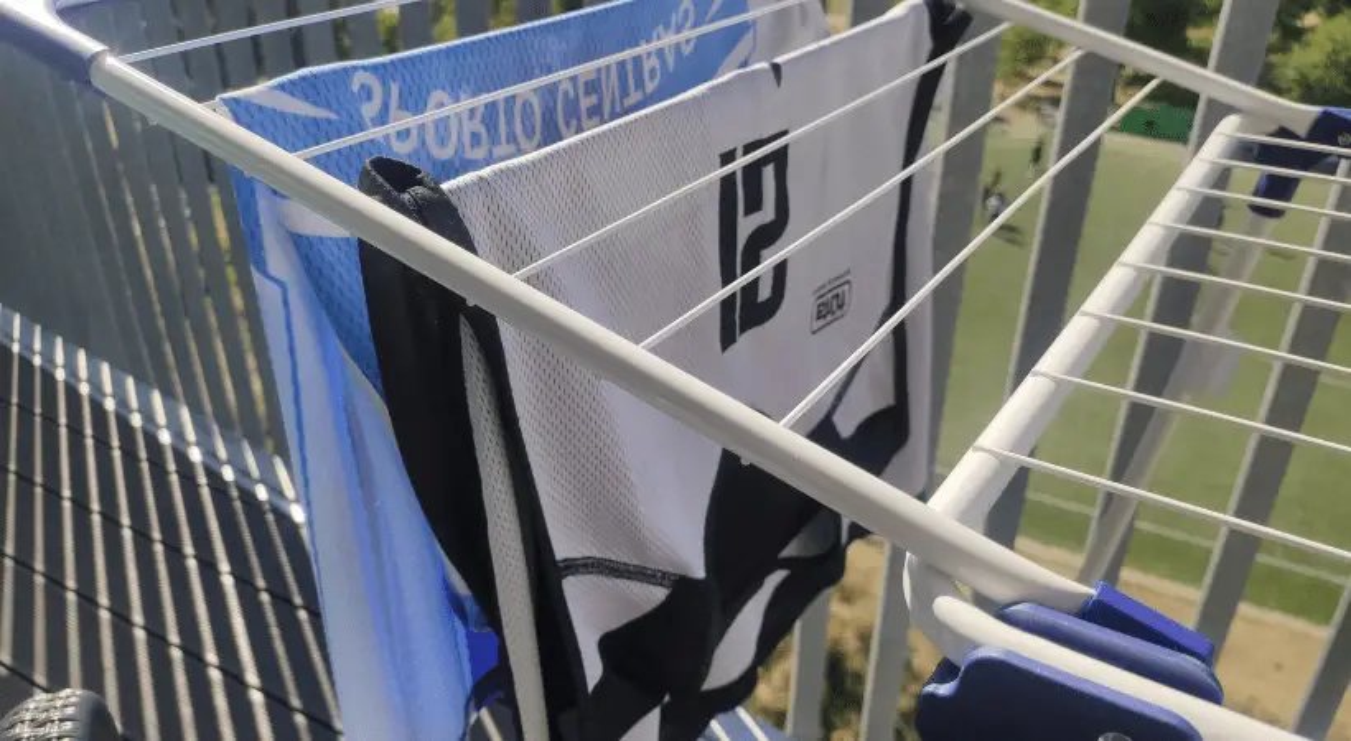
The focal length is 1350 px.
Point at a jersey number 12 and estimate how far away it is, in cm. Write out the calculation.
Pixel: (755, 241)
Opposite edges: (735, 343), (758, 139)
Size in the image = √((758 − 735)² + (343 − 139)²) = 205 px
True size ≈ 12.0 cm
Depth = focal length × true size ÷ size in the image = 1350 × 12.0 ÷ 205 = 79.0 cm
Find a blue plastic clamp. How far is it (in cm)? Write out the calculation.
Pixel: (1117, 649)
Opposite edges: (1002, 610), (1223, 689)
Size in the image = √((1223 − 1002)² + (689 − 610)²) = 235 px
True size ≈ 8.2 cm
Depth = focal length × true size ÷ size in the image = 1350 × 8.2 ÷ 235 = 47.1 cm
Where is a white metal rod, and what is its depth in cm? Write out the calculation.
Pixel: (610, 354)
Opposite edges: (99, 66), (1071, 610)
Size in the image = √((1071 − 99)² + (610 − 66)²) = 1114 px
True size ≈ 44.1 cm
Depth = focal length × true size ÷ size in the image = 1350 × 44.1 ÷ 1114 = 53.4 cm
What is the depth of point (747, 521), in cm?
85.0
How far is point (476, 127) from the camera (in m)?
0.697
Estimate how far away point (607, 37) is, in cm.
77.6
